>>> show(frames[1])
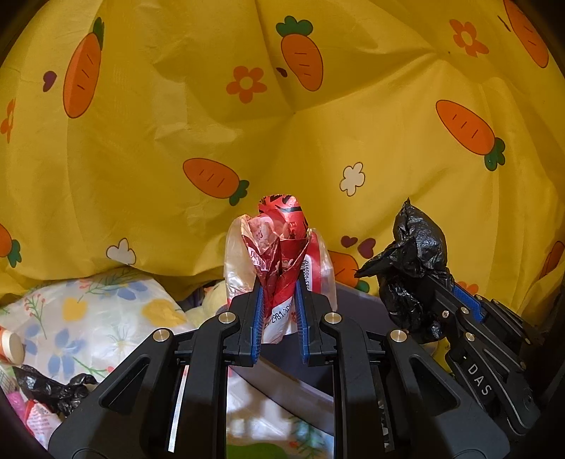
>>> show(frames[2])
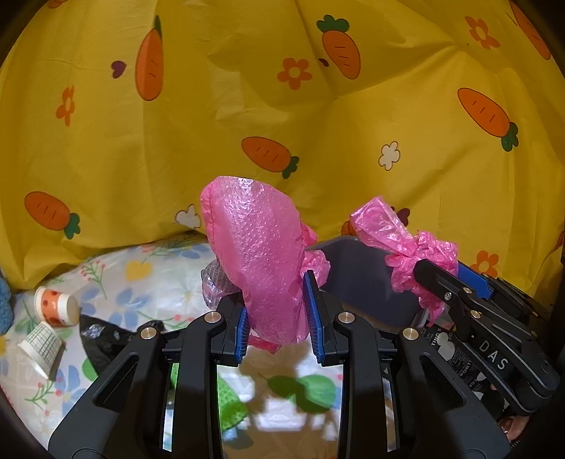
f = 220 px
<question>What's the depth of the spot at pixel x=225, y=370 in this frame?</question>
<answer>22.3 cm</answer>
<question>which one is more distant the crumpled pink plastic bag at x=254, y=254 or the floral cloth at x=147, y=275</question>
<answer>The floral cloth</answer>
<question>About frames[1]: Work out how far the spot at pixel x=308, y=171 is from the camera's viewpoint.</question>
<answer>48.9 cm</answer>
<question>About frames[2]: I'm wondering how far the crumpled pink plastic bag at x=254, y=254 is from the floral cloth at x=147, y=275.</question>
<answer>37.0 cm</answer>
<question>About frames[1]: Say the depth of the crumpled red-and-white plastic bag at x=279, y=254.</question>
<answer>10.4 cm</answer>
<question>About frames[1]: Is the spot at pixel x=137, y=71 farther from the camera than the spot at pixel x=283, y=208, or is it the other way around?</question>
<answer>The spot at pixel x=137, y=71</answer>
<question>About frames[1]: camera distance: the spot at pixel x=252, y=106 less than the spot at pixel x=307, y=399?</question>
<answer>No</answer>
